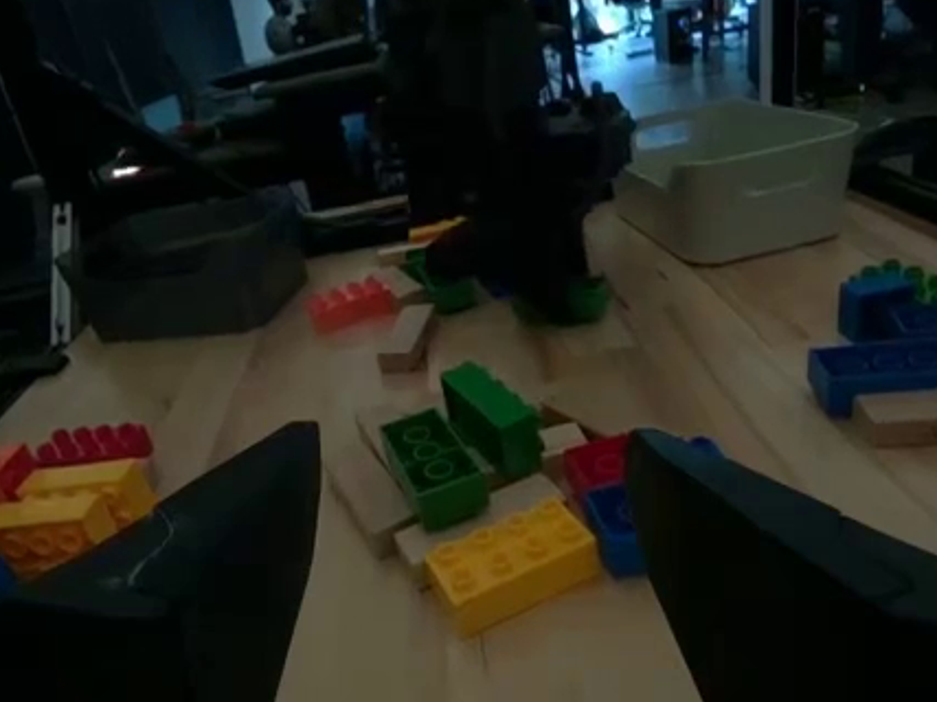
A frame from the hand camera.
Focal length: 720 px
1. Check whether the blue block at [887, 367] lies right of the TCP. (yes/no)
Yes.
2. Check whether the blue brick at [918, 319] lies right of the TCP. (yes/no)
Yes.
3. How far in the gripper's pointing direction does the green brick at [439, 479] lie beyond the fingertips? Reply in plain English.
The along-axis distance from the fingertips to the green brick at [439, 479] works out to 17.1 cm.
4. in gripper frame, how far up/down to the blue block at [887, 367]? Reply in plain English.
The gripper's vertical error to the blue block at [887, 367], expressed in its own frame, is 8.3 cm down.
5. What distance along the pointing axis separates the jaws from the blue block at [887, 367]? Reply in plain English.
Only counting the approach direction, the blue block at [887, 367] is forward of the fingertip plane by 22.2 cm.
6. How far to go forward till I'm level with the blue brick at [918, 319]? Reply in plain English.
Looking down the gripper's axis, the fingertips are behind the blue brick at [918, 319] by 25.7 cm.
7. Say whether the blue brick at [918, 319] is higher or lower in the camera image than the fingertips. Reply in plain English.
The blue brick at [918, 319] is higher in the camera image.
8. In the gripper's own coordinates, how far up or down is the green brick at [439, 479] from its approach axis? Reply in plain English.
The up/down move of the end effector in its own frame that lines it up with the green brick at [439, 479] is 11.3 cm down.
